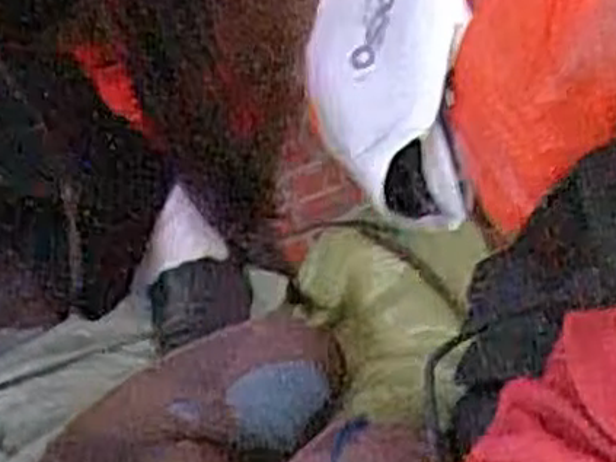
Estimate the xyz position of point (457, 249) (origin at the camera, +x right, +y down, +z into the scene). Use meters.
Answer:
(0.139, 0.017, 0.940)

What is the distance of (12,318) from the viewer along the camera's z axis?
89.3cm

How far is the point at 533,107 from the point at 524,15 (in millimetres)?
75

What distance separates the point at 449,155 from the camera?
34.99 inches

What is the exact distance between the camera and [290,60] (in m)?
1.019

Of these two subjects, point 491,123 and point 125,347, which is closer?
point 491,123

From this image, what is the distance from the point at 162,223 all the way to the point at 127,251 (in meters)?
0.037

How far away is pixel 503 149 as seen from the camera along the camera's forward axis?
849 mm

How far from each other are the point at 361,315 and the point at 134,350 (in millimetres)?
206

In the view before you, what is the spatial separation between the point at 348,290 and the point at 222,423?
0.202 meters

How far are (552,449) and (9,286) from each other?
2.163 feet

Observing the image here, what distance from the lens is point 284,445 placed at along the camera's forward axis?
74.8cm

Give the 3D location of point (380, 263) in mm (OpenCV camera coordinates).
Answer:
(65, 28, 902)

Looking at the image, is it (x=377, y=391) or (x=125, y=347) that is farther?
(x=125, y=347)

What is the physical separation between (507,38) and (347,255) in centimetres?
24.4

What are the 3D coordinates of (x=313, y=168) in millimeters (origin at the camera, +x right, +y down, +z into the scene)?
(7, -61, 993)

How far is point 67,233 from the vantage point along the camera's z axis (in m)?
0.847

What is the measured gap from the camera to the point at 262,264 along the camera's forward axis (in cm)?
94.4

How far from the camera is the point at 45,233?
0.843 m

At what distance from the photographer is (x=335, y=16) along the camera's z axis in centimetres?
90.9
